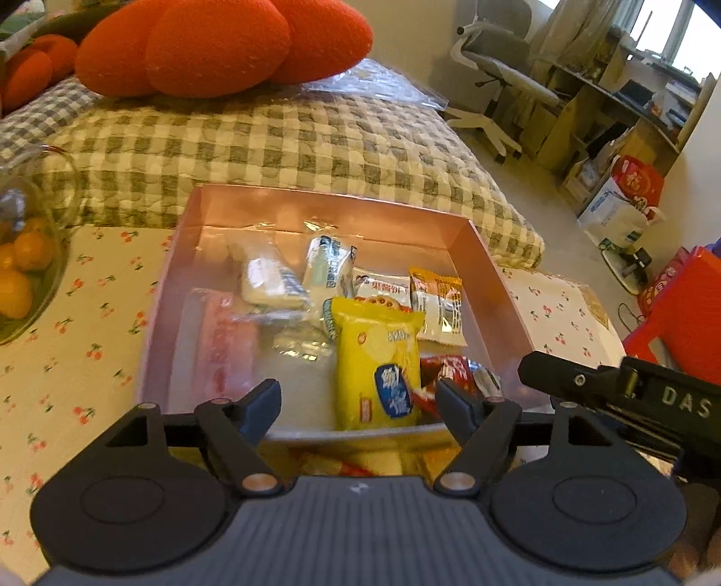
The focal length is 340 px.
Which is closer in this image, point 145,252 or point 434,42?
point 145,252

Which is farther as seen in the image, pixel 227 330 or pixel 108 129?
pixel 108 129

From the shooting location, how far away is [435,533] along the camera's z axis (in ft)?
0.148

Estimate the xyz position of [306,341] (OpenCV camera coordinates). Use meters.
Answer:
(-0.032, 0.022, 0.207)

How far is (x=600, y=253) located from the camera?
1296 mm

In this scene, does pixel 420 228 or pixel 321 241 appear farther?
pixel 420 228

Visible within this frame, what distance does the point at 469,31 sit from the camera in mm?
1186

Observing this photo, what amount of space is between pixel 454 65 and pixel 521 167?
775 millimetres

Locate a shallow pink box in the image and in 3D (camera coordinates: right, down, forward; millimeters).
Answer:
(488, 288), at (114, -15, 274)

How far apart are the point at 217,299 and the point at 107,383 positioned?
0.316 ft

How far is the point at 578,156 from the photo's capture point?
59.93 inches

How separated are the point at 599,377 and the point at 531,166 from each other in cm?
209.4

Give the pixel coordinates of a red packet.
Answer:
(448, 371)

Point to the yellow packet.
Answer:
(381, 365)

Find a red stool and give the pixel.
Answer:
[685,315]

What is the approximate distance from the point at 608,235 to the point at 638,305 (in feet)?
1.207

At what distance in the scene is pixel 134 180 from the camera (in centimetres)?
23.0

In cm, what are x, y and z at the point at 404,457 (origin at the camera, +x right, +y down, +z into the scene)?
(2.8, 8.9, 18.1)

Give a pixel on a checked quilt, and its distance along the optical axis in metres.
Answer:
(288, 139), 0.273 metres

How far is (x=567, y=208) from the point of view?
1.497m

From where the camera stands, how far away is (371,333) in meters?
0.207

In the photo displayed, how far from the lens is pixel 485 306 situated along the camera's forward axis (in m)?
0.277

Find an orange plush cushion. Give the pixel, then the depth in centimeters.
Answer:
(216, 45), 19.5 centimeters
